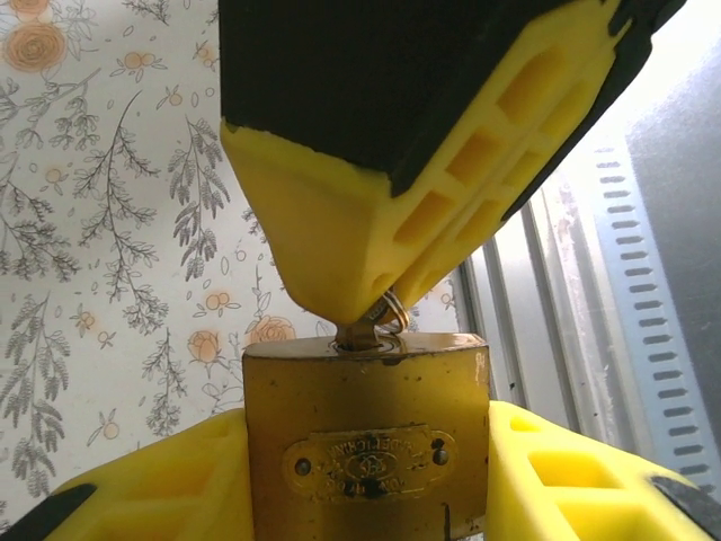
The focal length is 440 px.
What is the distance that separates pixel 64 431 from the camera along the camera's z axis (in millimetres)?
237

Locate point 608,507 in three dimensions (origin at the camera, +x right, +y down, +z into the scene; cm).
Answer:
(3.2, 3.1, 5.6)

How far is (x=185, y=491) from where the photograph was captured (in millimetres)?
67

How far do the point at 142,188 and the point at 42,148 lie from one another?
0.070 metres

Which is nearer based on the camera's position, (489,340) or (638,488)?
(638,488)

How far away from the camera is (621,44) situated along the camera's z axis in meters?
0.069

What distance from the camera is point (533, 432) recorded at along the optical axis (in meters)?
0.076

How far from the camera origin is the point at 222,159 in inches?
11.11

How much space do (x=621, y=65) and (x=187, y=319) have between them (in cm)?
24.2

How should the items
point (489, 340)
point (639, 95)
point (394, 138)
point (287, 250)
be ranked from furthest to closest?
point (639, 95)
point (489, 340)
point (287, 250)
point (394, 138)

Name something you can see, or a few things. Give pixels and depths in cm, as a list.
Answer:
- padlock (367, 451): 7.8 cm

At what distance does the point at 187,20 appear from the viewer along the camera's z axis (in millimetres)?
306

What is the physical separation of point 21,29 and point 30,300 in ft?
0.618

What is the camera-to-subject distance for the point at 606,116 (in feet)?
1.022

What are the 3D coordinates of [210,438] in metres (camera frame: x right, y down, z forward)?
(-0.027, 0.029, 0.077)

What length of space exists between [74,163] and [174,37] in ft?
0.362

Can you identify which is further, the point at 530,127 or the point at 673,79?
the point at 673,79

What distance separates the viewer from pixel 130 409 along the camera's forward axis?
242mm
